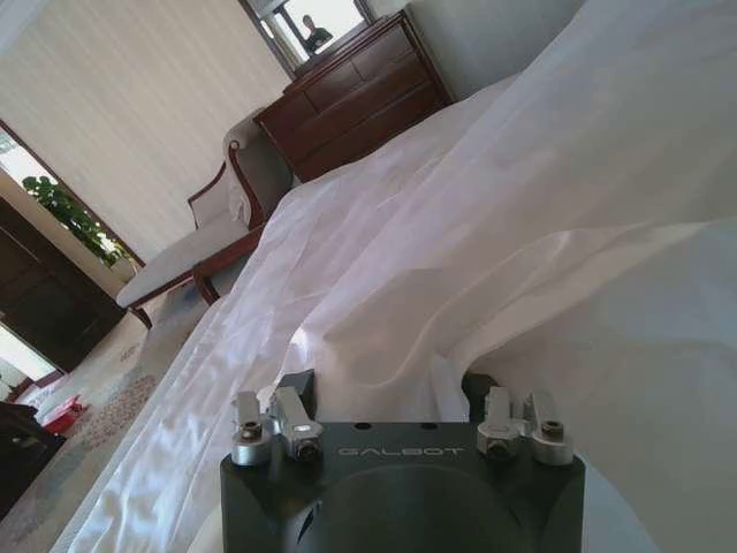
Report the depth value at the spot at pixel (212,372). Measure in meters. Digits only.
0.84
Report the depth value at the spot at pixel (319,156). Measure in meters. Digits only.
2.95
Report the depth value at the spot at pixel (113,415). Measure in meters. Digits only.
2.72
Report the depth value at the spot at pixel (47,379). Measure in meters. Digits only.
4.27
